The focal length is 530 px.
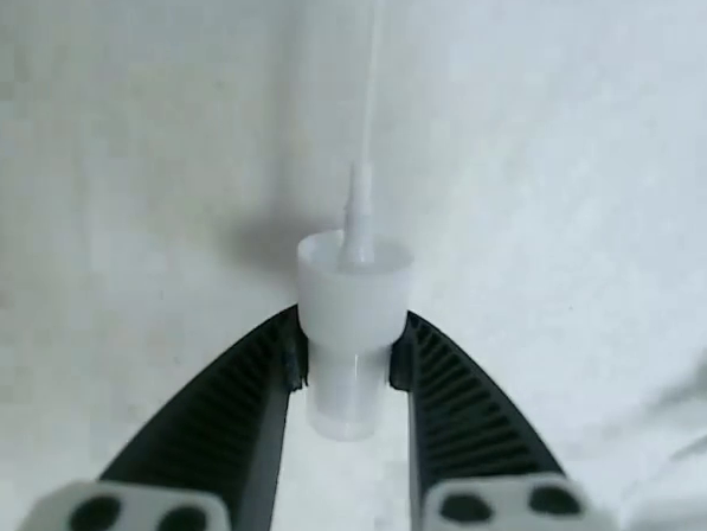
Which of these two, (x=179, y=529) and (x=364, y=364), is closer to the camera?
(x=179, y=529)

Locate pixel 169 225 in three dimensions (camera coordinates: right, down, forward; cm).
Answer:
(-4.8, -1.0, 14.1)

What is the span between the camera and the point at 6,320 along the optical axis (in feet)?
0.492

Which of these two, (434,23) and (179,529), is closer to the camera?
(179,529)

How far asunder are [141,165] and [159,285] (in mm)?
33

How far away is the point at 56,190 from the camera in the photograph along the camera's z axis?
0.449ft

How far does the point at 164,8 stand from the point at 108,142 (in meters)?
0.034

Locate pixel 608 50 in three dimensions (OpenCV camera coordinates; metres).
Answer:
(0.063, -0.053, 0.133)

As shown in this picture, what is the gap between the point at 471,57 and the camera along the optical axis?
132 millimetres

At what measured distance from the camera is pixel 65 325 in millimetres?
151

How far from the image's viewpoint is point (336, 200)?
0.465ft

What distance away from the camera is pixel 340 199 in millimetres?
142

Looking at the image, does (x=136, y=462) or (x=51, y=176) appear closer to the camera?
(x=136, y=462)

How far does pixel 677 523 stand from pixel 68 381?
7.94 inches

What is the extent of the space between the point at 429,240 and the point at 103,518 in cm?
9.8

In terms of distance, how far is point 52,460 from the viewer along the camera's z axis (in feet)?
0.544

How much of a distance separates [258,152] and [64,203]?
0.169ft

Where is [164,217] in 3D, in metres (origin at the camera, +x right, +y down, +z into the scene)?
(-0.049, -0.012, 0.141)

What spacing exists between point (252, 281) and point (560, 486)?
95 mm

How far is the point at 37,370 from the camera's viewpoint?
0.511 ft

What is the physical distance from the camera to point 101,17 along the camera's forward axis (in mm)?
123
